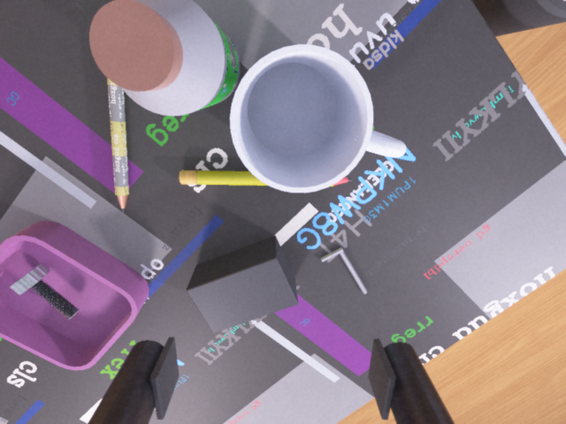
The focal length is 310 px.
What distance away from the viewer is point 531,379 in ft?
4.532

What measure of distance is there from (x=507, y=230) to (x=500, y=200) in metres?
0.034

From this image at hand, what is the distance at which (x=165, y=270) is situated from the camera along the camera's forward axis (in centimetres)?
29.9

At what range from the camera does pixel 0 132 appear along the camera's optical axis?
245 mm

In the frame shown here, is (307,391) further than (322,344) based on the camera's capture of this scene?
Yes

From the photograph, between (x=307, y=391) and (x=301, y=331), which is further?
(x=307, y=391)

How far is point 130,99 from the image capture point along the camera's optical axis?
240 mm

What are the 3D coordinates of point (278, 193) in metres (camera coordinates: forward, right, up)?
(0.273, -0.004, 0.016)

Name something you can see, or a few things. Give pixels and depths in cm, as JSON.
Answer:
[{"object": "pen", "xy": [118, 142], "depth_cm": 24.2}, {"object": "box", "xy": [243, 285], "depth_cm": 25.9}, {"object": "bottle", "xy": [164, 56], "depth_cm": 11.5}, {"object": "bolt", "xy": [44, 291], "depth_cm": 27.9}, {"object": "mug", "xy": [305, 119], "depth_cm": 24.6}, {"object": "hex key", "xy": [348, 266], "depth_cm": 29.9}]

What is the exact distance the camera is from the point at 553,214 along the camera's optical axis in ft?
0.952

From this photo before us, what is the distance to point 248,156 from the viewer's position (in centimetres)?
17.7

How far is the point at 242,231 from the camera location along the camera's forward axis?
286 mm

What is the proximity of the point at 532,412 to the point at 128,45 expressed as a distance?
2093 millimetres

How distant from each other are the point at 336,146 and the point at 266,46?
9.2 centimetres

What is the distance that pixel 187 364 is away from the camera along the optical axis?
13.60 inches

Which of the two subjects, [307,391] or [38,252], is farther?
[307,391]

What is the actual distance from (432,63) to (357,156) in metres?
0.128

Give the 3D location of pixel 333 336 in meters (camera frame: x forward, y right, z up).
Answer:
(0.337, 0.055, -0.135)
